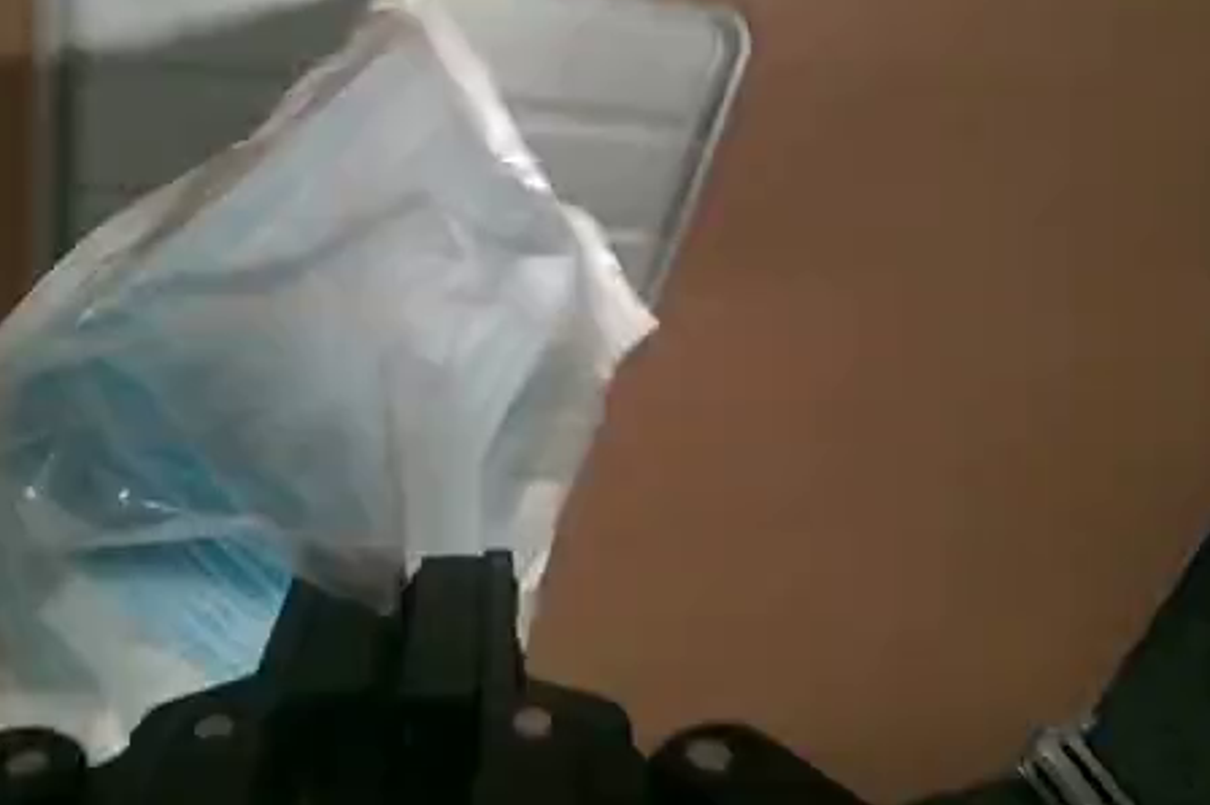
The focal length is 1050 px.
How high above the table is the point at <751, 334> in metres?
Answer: 0.000
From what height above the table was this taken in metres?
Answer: 0.320
